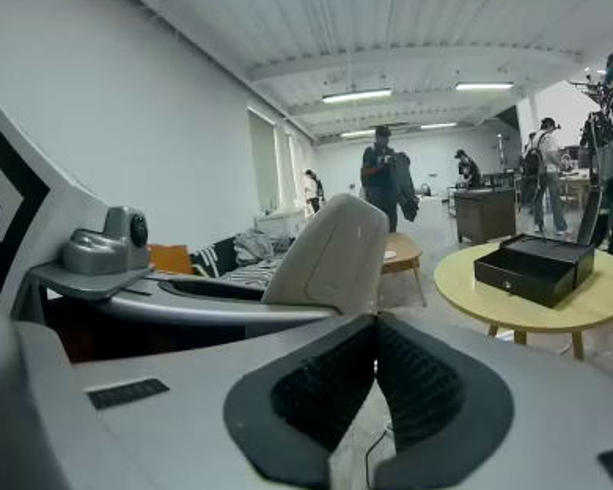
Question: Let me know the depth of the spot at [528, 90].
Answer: That's 2.71 m.

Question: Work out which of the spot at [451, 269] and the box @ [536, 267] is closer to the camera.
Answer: The box @ [536, 267] is in front.

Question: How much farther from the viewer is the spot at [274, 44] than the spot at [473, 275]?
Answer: 1.81 m behind.

